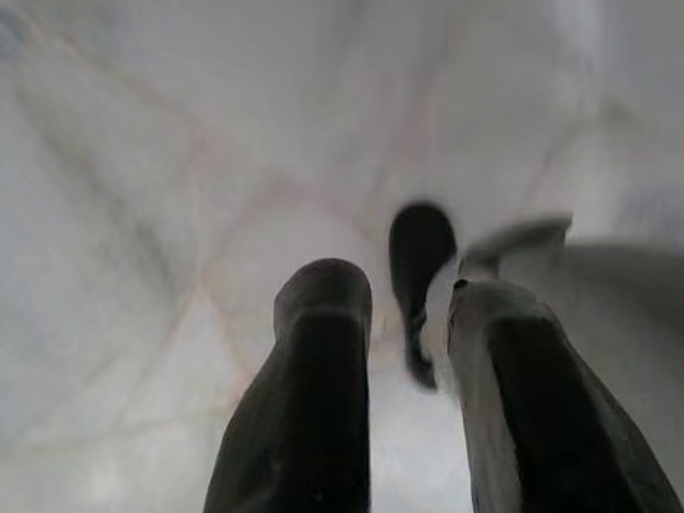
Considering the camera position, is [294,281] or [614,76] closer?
[294,281]

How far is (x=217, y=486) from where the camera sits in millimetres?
67

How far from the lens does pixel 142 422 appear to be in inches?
25.94

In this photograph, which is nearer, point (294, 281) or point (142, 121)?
point (294, 281)

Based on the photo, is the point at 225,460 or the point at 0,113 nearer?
the point at 225,460

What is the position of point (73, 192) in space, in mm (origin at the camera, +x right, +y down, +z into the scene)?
(-297, -71, 641)

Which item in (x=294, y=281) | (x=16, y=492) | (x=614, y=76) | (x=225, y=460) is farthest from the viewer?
(x=16, y=492)

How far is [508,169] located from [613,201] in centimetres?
11.9

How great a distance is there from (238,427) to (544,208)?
1.954 feet

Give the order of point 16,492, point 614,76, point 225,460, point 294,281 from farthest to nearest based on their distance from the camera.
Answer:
point 16,492 > point 614,76 > point 294,281 > point 225,460

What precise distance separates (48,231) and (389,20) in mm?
443

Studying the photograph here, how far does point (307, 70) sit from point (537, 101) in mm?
249

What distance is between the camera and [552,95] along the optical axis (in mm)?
603

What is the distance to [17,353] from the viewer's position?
0.662 meters

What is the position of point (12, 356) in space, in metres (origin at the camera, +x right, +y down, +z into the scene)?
(-0.374, 0.113, 0.662)

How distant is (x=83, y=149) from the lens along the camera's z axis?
2.086 feet

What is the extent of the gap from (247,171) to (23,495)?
0.454 m

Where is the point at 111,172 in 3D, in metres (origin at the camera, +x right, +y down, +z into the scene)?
(-0.254, -0.093, 0.636)

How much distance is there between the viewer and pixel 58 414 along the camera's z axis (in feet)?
2.181

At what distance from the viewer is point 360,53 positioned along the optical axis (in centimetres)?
60.8

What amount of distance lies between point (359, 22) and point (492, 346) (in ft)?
1.946

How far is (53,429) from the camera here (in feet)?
2.187

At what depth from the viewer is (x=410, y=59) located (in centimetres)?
60.6
